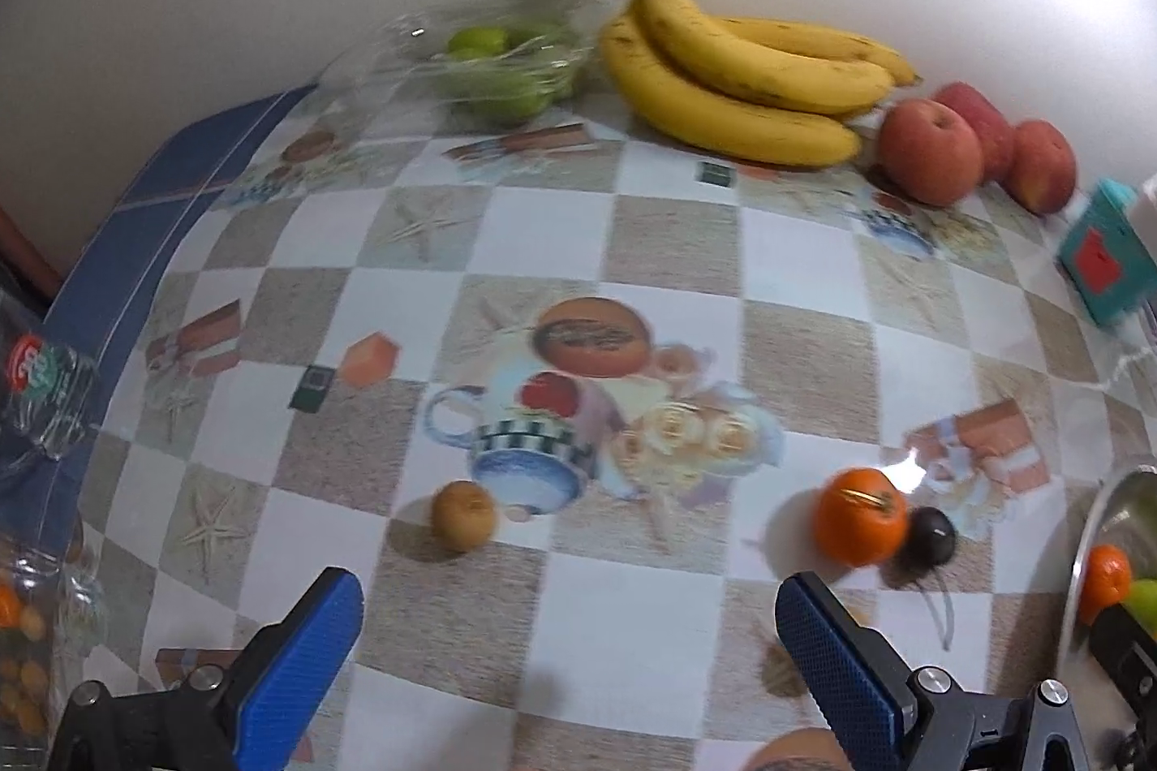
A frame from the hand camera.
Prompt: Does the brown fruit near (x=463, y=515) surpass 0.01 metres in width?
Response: Yes.

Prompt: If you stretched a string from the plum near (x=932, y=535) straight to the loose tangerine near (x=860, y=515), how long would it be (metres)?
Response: Roughly 0.042 metres.

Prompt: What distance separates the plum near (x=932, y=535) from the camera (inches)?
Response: Roughly 5.8 inches.

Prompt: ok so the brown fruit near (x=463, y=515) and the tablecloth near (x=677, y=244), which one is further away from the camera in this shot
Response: The tablecloth.

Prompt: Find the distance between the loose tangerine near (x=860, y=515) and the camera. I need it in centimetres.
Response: Roughly 14.3 centimetres.

